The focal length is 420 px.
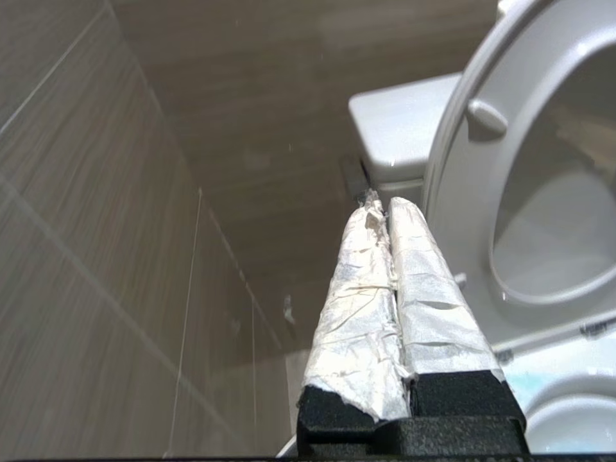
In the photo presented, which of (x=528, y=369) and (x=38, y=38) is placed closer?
(x=38, y=38)

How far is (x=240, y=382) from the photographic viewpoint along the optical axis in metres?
0.74

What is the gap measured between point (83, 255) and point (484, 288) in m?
0.43

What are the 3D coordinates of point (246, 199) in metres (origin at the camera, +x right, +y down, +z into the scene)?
(-0.110, -0.057, 0.778)

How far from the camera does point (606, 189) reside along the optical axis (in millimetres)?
467

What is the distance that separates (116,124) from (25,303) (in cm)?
25.9

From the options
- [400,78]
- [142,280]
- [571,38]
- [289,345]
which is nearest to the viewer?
[571,38]

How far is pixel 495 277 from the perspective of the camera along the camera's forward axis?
1.587 ft

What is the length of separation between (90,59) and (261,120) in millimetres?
263

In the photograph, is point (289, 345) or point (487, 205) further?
point (289, 345)

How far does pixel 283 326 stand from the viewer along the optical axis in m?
1.06

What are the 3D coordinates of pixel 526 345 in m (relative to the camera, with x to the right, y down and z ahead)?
(0.319, 0.168, 0.580)

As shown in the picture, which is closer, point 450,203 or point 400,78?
point 450,203

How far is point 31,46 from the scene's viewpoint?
36.9 centimetres

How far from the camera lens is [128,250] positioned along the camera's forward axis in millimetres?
454

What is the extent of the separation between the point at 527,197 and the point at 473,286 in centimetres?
12.3

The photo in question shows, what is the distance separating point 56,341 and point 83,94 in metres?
0.25

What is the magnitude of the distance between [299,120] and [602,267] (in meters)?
0.49

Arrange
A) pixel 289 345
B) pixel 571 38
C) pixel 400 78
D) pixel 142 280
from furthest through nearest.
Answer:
pixel 289 345
pixel 400 78
pixel 142 280
pixel 571 38

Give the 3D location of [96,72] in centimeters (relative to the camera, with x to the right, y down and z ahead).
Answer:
(-22.6, -17.1, 47.3)

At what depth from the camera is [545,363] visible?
22.09 inches

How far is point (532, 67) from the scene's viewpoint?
1.141ft

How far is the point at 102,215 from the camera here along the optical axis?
0.42 metres
